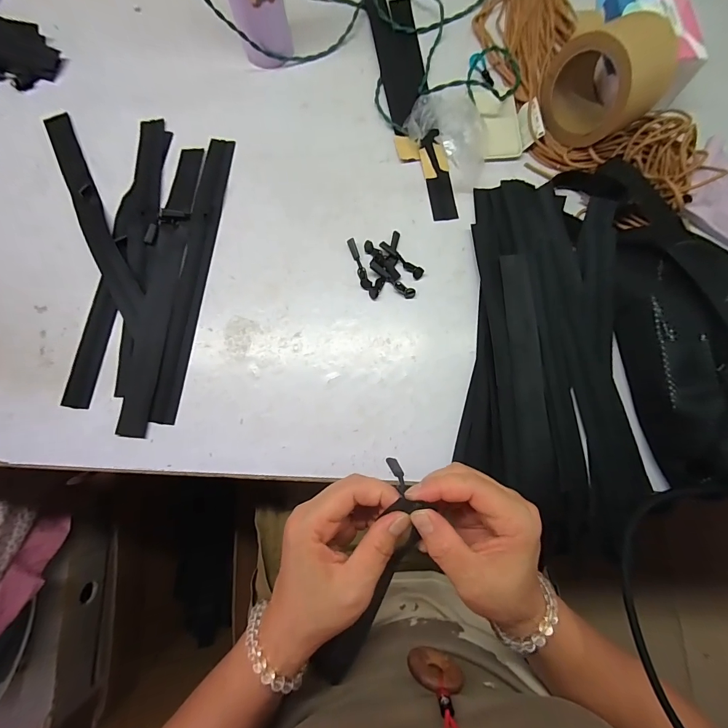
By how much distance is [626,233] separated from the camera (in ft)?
1.332

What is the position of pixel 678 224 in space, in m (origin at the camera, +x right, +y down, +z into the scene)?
(0.355, -0.157, 0.387)

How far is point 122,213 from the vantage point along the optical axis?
429 mm

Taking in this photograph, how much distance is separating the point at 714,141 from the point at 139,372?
0.734m

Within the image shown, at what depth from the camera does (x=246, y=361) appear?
39.5cm

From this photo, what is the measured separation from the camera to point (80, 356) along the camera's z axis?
15.71 inches

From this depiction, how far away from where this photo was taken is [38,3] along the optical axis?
505 millimetres

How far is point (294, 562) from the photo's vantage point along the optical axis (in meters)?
0.232

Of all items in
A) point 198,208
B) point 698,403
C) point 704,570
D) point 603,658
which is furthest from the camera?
point 704,570

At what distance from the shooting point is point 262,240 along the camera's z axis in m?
0.429

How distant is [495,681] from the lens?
26.9cm

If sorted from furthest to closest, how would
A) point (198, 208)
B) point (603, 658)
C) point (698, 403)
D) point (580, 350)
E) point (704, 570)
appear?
1. point (704, 570)
2. point (198, 208)
3. point (580, 350)
4. point (698, 403)
5. point (603, 658)

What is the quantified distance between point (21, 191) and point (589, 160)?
68.0cm

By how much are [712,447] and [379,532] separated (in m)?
0.317

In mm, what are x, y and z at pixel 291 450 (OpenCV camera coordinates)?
(-76, 92, 376)

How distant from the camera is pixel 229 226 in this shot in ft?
1.412

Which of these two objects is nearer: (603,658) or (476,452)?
(603,658)

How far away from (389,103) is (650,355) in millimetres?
430

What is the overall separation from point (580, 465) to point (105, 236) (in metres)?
0.589

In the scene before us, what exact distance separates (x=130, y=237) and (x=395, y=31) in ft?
1.438

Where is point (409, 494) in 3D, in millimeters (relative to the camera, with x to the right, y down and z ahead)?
(31, 87, 232)

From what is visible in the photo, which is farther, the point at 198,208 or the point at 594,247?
the point at 198,208

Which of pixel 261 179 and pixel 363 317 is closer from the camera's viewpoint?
pixel 363 317
